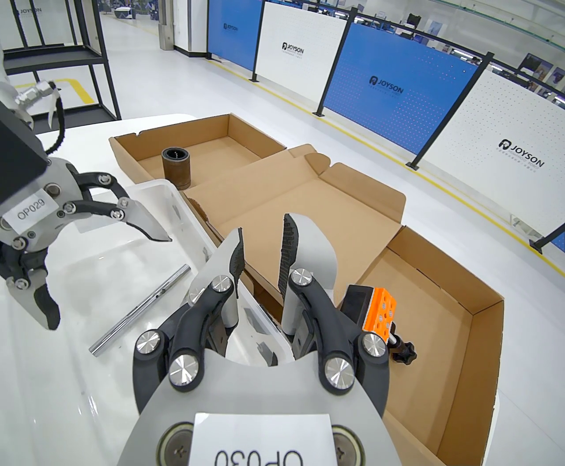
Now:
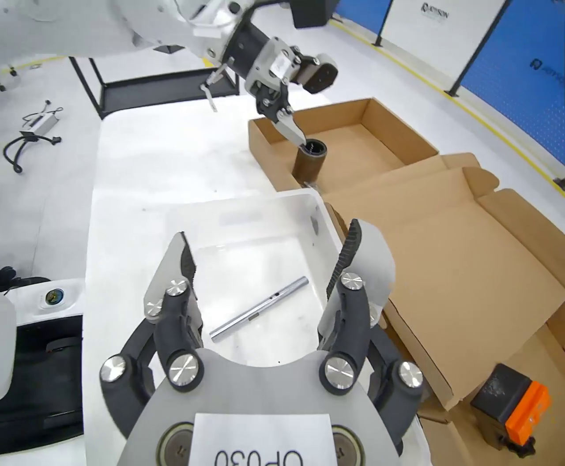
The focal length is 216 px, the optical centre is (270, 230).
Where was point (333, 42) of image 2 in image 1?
[215, 79]
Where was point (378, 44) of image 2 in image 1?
[254, 79]
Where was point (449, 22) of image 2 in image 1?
[304, 56]
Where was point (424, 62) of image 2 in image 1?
[294, 91]
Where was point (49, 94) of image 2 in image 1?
out of view
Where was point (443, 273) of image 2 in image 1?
hidden
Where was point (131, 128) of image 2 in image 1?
out of view
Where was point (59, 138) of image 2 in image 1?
out of view
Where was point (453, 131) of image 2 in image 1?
[326, 142]
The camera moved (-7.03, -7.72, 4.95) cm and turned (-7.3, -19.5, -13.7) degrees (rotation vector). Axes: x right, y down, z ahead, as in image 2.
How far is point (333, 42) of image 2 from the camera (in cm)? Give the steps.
Match in image 1: (215, 79)
Lens distortion: too large to triangulate
Depth by eye ≈ 267.1 cm
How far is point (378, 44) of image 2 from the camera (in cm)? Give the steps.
Match in image 1: (254, 79)
Lens distortion: too large to triangulate
Depth by eye ≈ 259.5 cm
